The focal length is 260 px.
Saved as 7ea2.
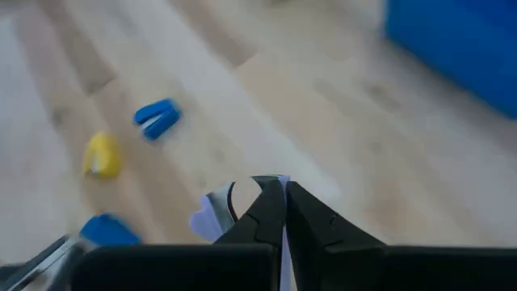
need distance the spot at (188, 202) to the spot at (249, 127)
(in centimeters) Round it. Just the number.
8
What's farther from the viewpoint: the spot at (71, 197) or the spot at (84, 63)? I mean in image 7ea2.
spot at (84, 63)
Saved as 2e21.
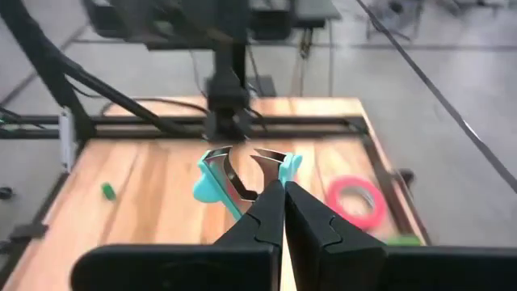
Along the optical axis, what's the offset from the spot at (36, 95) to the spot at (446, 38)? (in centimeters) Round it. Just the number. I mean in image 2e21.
95
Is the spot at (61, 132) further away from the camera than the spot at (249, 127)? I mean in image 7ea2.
Yep
